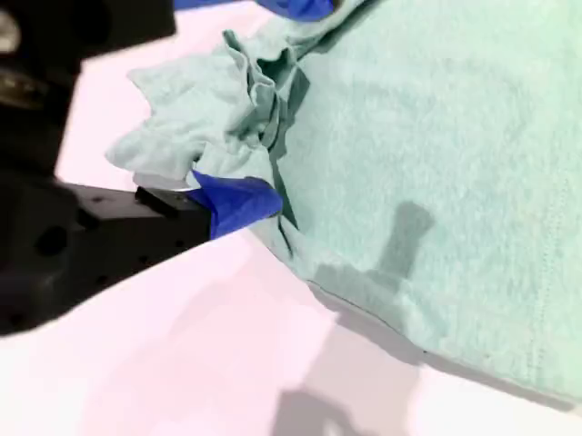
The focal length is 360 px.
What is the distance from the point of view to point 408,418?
116mm

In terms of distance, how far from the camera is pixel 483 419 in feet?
0.342

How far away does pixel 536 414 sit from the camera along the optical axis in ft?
0.320

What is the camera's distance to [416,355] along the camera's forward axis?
118 mm
